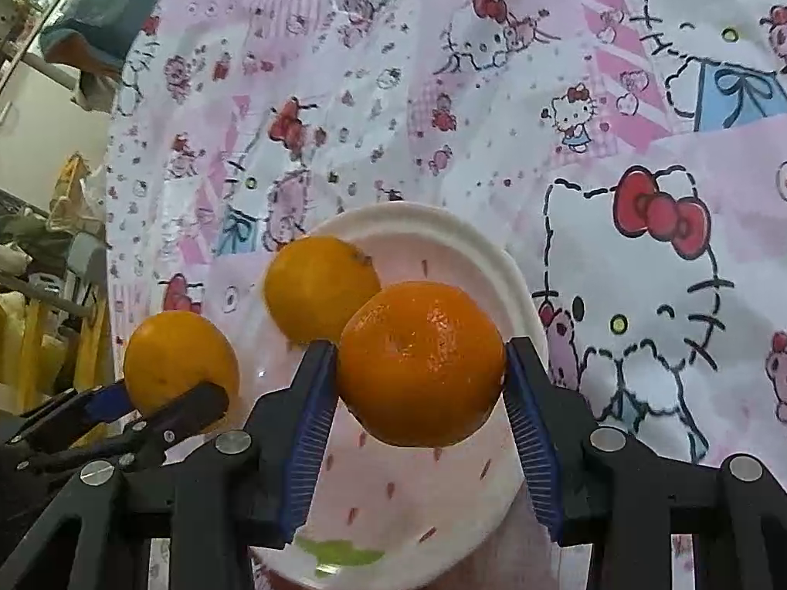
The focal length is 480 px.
To centre the pink cartoon-print cloth at (707, 22) in a zoomed-in view, which direction should the image itself be dragged, left or right?
left
Bucketing x into two bins where bin 0 is the left half, which does the part of the pink cartoon-print cloth at (707, 22) fall in, column 0 or column 1?
column 1
